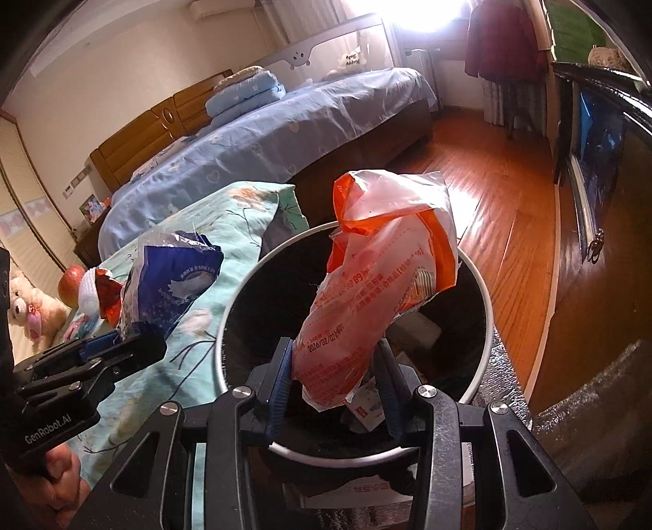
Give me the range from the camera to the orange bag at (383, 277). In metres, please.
I'd estimate 0.081 metres.
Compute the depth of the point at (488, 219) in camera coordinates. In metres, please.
About 0.803 metres.
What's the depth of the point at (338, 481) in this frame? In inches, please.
It's roughly 4.9 inches from the lens.
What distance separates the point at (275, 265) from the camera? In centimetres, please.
That's 23.0 centimetres.
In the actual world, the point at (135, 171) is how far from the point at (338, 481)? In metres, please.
It's about 2.511 metres.
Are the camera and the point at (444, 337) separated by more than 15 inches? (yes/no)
No
